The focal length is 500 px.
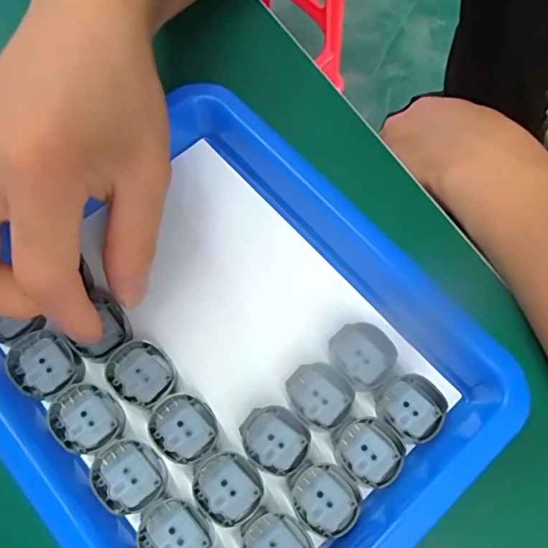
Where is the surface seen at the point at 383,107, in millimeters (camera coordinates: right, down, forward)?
(263, -399, 1219)

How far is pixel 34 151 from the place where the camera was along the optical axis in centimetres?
15.5

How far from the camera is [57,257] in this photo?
16.3cm

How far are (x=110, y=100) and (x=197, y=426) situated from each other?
127mm

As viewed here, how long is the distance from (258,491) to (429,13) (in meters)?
1.448

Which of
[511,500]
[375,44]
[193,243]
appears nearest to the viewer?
[511,500]

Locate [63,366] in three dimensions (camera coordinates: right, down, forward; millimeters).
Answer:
(-89, 40, 209)

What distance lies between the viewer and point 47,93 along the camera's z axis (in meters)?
0.162

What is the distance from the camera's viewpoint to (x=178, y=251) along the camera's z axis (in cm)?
24.5

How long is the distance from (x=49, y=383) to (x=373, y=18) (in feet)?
4.577

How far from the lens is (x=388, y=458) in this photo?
0.199 metres

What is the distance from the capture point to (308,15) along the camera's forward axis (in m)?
1.256

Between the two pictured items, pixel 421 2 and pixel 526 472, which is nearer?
pixel 526 472

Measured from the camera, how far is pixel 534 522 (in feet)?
0.659

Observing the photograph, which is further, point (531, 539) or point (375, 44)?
point (375, 44)

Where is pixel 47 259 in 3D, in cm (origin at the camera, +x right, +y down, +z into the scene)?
(-7.3, -0.4, 16.1)

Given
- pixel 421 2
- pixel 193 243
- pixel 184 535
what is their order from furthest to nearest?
1. pixel 421 2
2. pixel 193 243
3. pixel 184 535

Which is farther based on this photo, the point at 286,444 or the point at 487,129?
the point at 487,129

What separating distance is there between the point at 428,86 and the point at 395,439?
120.6cm

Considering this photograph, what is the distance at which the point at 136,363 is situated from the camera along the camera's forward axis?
21.2cm

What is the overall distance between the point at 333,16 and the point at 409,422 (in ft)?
3.333

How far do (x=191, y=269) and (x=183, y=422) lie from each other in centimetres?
7.5

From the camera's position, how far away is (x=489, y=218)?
9.36 inches
